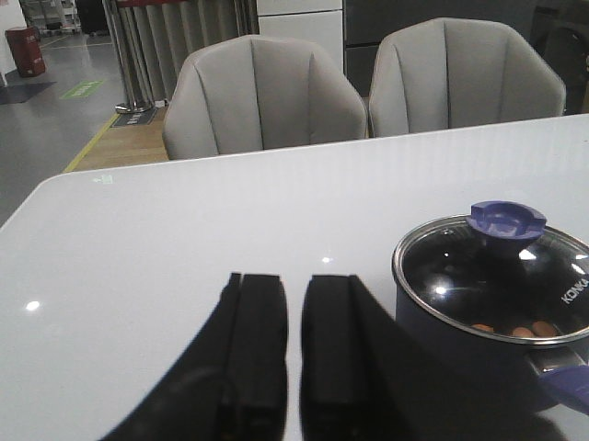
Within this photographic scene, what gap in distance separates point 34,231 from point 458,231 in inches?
23.45

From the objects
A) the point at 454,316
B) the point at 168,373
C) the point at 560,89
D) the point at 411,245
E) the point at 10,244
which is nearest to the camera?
the point at 168,373

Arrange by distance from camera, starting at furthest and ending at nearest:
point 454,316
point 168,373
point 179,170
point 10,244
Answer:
1. point 179,170
2. point 10,244
3. point 454,316
4. point 168,373

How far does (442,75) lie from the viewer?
121.5 centimetres

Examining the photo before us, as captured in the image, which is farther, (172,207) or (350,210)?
(172,207)

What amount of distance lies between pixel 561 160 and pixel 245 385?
839mm

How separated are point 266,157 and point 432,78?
0.587m

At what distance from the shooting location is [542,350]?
12.39 inches

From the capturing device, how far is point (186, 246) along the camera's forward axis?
2.025ft

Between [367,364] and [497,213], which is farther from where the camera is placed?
[497,213]

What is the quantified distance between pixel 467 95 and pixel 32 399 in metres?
1.157

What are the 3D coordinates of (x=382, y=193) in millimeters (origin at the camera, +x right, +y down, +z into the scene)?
(138, -11, 713)

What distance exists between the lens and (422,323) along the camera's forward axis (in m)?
0.360

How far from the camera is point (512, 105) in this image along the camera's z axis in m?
1.174

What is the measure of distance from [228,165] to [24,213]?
1.119 feet

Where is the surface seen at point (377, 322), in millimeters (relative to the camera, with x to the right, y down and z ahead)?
(17, 26, 94)

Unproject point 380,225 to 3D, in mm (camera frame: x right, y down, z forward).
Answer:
(119, 35, 629)

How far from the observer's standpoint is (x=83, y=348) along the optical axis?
46.1 centimetres

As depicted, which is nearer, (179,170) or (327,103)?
(179,170)

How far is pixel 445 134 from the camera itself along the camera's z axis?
0.910 m

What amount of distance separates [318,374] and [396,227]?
0.552 m

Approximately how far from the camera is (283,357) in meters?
0.087

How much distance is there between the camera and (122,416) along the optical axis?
1.270ft
